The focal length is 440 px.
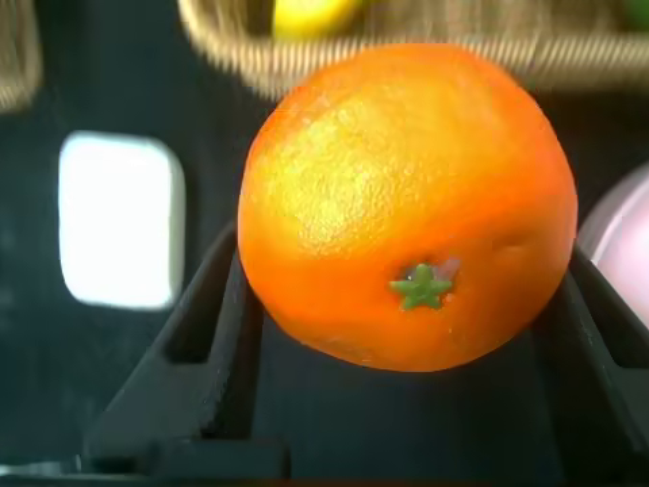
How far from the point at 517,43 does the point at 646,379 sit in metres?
0.13

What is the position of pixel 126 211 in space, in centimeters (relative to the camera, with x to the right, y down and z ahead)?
(-10.3, -1.7, 23.8)

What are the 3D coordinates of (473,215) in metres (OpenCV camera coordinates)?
(0.028, -0.005, 0.079)

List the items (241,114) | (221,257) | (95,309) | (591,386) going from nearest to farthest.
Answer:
(591,386), (221,257), (241,114), (95,309)

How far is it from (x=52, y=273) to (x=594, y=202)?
1.023 ft

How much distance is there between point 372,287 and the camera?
0.09 m

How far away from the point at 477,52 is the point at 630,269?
15.5 cm

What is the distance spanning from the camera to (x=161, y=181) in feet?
0.76

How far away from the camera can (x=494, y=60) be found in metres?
0.16

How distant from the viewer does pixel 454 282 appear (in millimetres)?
86

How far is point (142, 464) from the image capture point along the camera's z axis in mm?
69

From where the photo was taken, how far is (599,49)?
15.8 cm

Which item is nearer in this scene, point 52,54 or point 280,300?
point 280,300

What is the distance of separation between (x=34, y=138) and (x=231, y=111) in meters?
0.11

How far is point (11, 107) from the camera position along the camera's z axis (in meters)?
0.25

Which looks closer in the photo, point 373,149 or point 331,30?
point 373,149

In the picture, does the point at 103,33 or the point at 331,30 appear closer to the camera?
the point at 331,30

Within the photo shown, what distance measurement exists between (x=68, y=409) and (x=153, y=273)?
115 millimetres

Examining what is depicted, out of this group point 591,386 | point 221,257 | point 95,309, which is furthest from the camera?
point 95,309

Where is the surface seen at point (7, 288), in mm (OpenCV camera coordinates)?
(-187, 27, 272)

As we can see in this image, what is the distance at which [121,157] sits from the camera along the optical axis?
23.6cm

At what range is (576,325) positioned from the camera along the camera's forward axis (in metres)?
0.09

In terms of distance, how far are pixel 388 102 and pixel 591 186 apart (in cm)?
19.9
